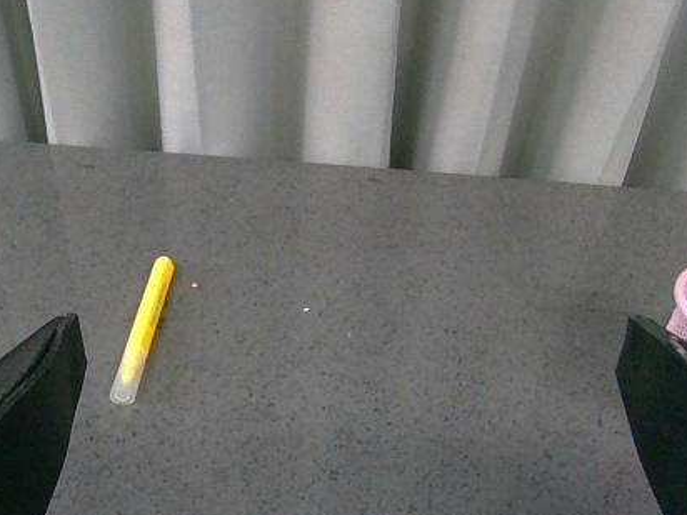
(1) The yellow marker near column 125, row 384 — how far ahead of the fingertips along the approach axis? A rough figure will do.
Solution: Approximately 22 centimeters
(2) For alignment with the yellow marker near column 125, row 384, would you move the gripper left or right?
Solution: Left
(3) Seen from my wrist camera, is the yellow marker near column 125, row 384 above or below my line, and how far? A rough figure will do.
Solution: Down 23 centimeters
